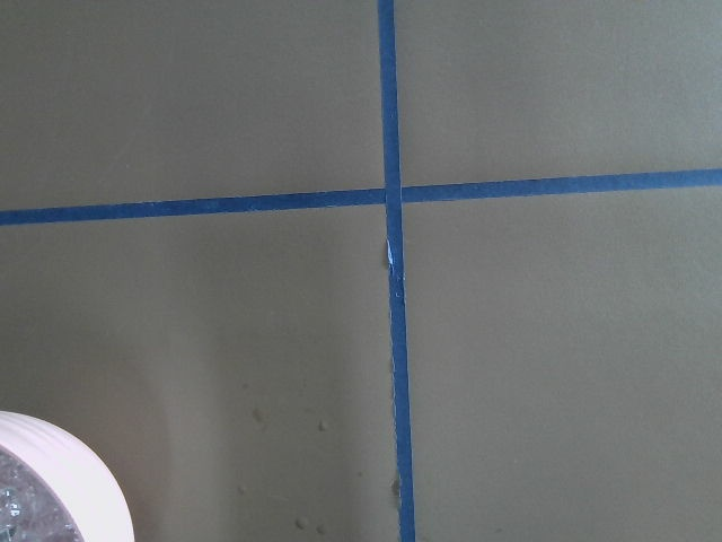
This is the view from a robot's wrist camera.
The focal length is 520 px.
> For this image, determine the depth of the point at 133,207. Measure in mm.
About 352 millimetres.
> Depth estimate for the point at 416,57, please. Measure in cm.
Depth: 33.3 centimetres.
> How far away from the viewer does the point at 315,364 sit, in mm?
It's roughly 346 millimetres from the lens.
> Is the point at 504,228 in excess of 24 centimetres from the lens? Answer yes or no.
Yes.
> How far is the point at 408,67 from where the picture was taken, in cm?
Looks like 33.4 centimetres.
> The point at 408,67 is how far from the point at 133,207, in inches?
It's about 8.1 inches.
